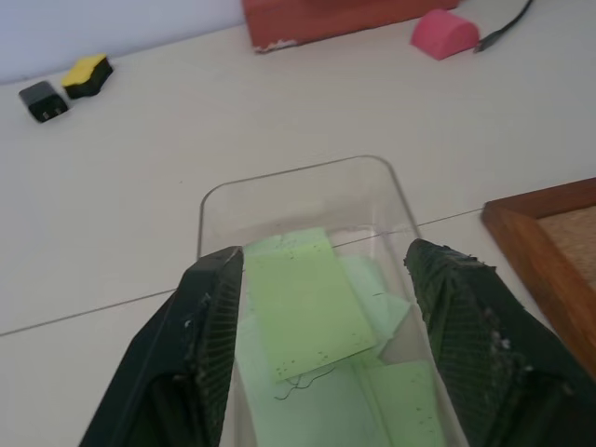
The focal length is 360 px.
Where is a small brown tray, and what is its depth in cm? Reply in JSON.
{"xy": [543, 228], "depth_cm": 20.5}
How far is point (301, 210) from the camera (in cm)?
25.9
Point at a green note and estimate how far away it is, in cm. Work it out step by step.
Position in the image: (313, 323)
Edges: (257, 317), (348, 282)
Size in pixels = √((348 − 257)² + (317 − 282)²) = 97 px
True size ≈ 5.5 cm
Distance from the camera = focal length × true size / size in pixels = 360 × 5.5 / 97 = 20.4 cm
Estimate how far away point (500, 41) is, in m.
0.372
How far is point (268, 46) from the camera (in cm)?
41.8
